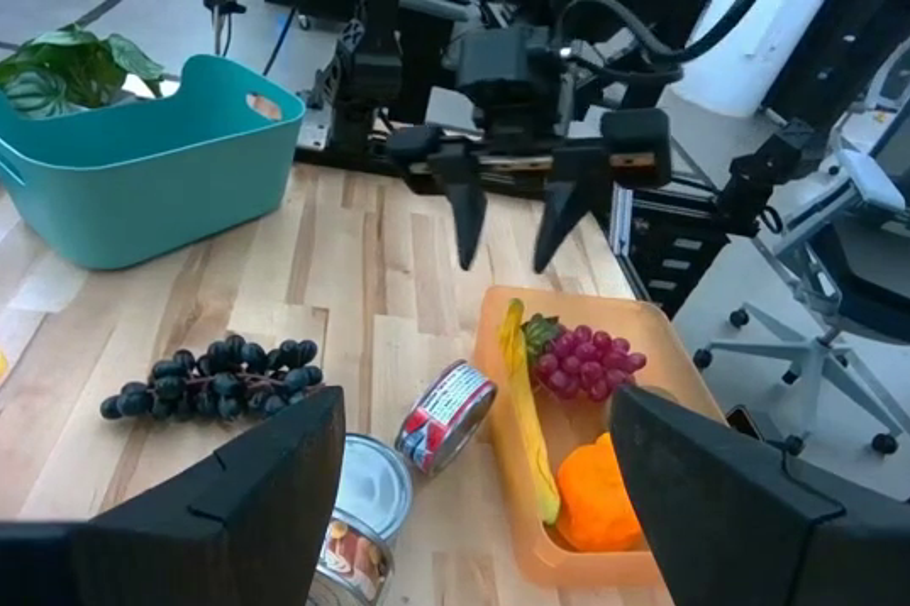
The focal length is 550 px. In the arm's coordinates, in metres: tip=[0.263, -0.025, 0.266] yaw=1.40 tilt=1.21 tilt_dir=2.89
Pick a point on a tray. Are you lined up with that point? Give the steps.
Tray: at (553, 566)
Going straight down, the gripper lands: below the image
Gap right in the image ≈ 0.125 m
Gap up in the image ≈ 0.088 m
Image right, in the arm's axes = (cos(yaw), sin(yaw)) = (cos(1.40), sin(1.40)) = (0.170, 0.985)
Image up, in the arm's axes = (-sin(yaw), cos(yaw)) = (-0.985, 0.170)
Move = gap right * image right + gap up * image up = 0.125 * (0.170, 0.985) + 0.088 * (-0.985, 0.170) = (-0.065, 0.138) m
New position = tip + move = (0.263, -0.025) + (-0.065, 0.138) = (0.198, 0.113) m
Length of the move = sqrt((-0.065)^2 + 0.138^2) = 0.153 m
Lined up (within 0.02 m)? 0.153 >= 0.02, so no
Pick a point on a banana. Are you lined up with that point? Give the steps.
Banana: at (512, 337)
Going straight down, the gripper lands: below the image
Gap right in the image ≈ 0.105 m
Gap up in the image ≈ 0.261 m
Image right, in the arm's axes = (cos(yaw), sin(yaw)) = (cos(1.40), sin(1.40)) = (0.170, 0.985)
Image up, in the arm's axes = (-sin(yaw), cos(yaw)) = (-0.985, 0.170)
Move = gap right * image right + gap up * image up = 0.105 * (0.170, 0.985) + 0.261 * (-0.985, 0.170) = (-0.239, 0.148) m
New position = tip + move = (0.263, -0.025) + (-0.239, 0.148) = (0.024, 0.123) m
Length of the move = sqrt((-0.239)^2 + 0.148^2) = 0.281 m
Lined up (within 0.02 m)? 0.281 >= 0.02, so no
